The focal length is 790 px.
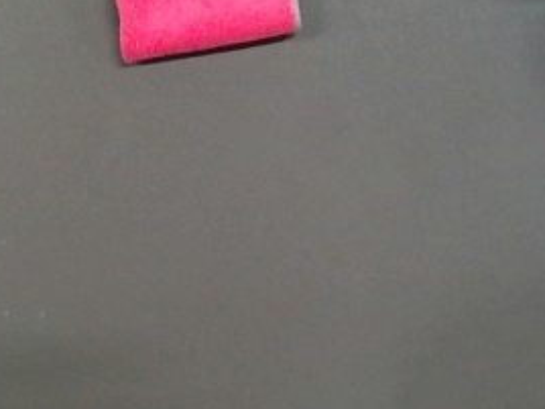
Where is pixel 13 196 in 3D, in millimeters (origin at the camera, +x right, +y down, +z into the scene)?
(-186, -6, 547)

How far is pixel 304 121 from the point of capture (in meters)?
0.555

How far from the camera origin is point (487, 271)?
0.580 meters

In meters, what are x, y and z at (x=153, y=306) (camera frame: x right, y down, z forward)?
(-0.087, 0.074, 0.566)

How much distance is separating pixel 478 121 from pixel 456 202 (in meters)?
0.058

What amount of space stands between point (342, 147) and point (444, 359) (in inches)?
6.76

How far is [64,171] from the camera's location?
547mm

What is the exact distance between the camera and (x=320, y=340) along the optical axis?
22.78 inches

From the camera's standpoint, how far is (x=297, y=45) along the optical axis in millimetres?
548

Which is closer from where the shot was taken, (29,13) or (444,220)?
(29,13)

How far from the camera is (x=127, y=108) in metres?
0.544

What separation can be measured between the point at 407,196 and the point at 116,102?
0.214 meters

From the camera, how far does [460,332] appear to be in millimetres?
585

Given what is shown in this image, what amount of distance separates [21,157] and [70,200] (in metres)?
0.046

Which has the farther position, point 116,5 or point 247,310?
point 247,310

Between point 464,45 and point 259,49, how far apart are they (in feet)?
0.458

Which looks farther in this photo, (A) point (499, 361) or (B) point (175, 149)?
(A) point (499, 361)

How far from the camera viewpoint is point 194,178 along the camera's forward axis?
55.5 centimetres

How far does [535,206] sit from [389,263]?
109 millimetres

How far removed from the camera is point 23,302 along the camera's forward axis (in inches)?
21.96

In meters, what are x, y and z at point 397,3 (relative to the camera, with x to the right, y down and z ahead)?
(0.083, -0.136, 0.549)
